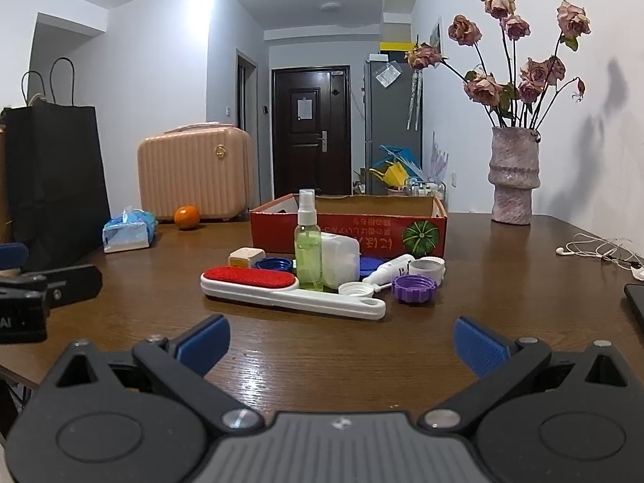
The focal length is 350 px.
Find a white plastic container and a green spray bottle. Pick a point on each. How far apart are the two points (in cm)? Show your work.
White plastic container: pixel (342, 257), depth ≈ 43.0 cm
Green spray bottle: pixel (308, 248), depth ≈ 41.0 cm
Difference across the image ≈ 4.2 cm
Depth difference = 43.0 − 41.0 = 2.0 cm
Straight-line distance = √(difference across the image² + depth difference²) = √(4.2² + 2.0²) = 4.7 cm
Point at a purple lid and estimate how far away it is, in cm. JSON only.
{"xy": [413, 288], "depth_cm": 39.5}
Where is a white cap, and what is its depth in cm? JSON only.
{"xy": [355, 288], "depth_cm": 40.9}
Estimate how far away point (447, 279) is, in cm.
46.5
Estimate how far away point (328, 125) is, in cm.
493.7
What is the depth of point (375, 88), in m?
3.173
